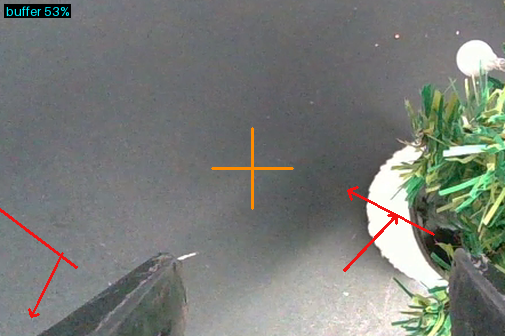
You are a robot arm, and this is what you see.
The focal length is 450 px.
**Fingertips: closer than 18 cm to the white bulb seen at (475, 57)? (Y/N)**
Y

